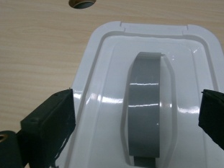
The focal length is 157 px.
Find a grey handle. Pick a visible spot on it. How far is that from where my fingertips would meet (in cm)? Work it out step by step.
Where the fingertips would meet: at (135, 98), depth: about 11.2 cm
Grey handle: at (147, 108), depth: about 12.0 cm
Forward = object depth - fingertip depth = 12.0 - 11.2 = 0.8 cm
Right of the fingertips: about 1.0 cm
Down from the fingertips: about 0.8 cm
Straight-line distance = sqrt(forward^2 + right^2 + down^2) = sqrt(0.8^2 + 1.0^2 + 0.8^2) = 1.5 cm
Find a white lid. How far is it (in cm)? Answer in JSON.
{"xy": [111, 89], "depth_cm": 17.1}
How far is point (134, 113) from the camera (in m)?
0.120
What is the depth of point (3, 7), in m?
0.278
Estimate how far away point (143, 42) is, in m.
0.209
